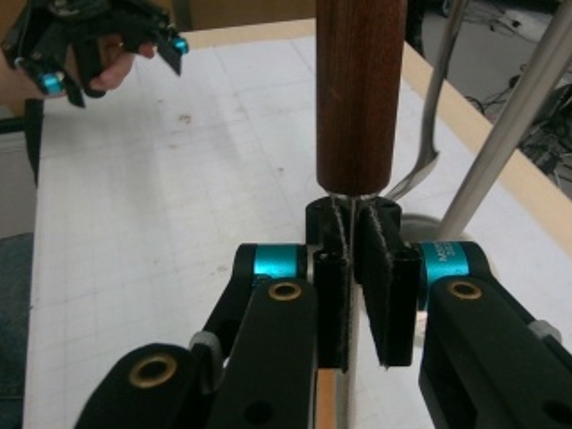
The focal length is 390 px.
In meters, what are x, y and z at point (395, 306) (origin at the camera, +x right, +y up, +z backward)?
(0.023, -0.019, -0.078)

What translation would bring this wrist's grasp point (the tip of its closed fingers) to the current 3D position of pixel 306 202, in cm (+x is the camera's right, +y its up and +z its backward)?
(0.7, 1.9, -31.3)

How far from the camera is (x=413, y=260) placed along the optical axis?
75 mm

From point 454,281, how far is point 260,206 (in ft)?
1.17

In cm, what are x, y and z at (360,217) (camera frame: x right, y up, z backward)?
(1.8, -0.1, -9.4)

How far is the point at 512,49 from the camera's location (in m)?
2.00

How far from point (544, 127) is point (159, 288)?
1.70m

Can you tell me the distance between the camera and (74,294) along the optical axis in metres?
0.35

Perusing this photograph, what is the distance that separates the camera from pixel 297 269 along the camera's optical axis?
0.274 ft

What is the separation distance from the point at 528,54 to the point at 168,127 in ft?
7.17

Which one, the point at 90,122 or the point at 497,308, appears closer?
the point at 497,308

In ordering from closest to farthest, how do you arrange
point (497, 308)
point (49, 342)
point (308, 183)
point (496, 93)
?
point (497, 308) → point (49, 342) → point (308, 183) → point (496, 93)

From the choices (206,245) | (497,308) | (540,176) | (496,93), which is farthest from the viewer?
(496,93)

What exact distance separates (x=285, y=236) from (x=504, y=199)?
25.9cm

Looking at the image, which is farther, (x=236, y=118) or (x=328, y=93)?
(x=236, y=118)

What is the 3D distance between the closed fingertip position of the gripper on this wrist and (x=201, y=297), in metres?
0.26

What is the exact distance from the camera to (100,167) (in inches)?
17.89

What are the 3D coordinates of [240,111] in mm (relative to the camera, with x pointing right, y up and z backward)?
(-61, 139, -528)

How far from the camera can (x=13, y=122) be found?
4.624ft

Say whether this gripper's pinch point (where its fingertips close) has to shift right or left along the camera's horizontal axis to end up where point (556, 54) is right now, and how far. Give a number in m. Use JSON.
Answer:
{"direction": "right", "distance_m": 0.127}

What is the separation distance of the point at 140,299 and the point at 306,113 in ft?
1.05

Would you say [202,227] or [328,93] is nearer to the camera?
[328,93]

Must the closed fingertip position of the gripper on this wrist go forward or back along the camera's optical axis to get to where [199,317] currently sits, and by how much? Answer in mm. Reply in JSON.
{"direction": "forward", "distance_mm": 225}

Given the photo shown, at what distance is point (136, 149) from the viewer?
475 millimetres

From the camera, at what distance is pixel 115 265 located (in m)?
0.37

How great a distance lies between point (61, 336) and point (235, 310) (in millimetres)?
313

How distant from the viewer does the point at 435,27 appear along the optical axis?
6.952 ft
